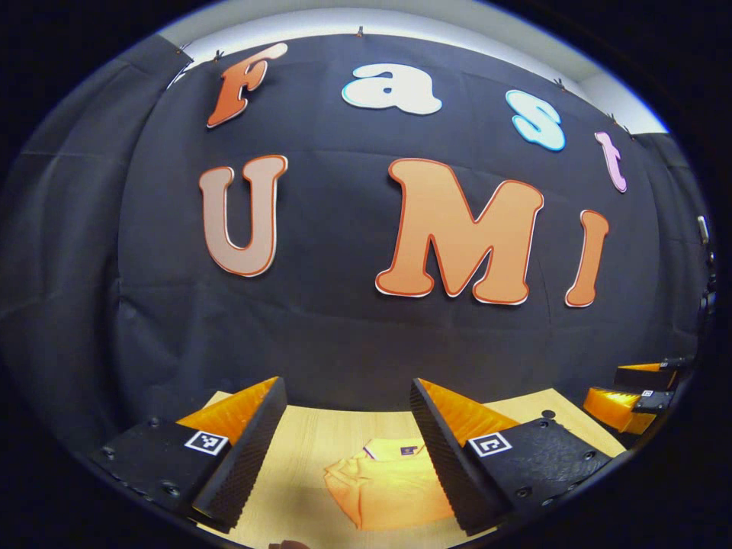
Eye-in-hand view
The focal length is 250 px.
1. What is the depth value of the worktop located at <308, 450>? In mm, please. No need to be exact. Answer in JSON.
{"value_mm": 412}
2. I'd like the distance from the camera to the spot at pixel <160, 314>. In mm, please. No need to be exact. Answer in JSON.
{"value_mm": 518}
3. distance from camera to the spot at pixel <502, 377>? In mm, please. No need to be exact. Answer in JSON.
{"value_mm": 557}
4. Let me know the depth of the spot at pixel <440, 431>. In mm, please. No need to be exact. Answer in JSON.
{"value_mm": 84}
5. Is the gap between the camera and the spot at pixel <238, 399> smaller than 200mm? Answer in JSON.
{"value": true}
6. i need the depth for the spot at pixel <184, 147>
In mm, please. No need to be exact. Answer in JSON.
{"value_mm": 470}
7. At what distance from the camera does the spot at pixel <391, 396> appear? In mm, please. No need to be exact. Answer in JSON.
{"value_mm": 576}
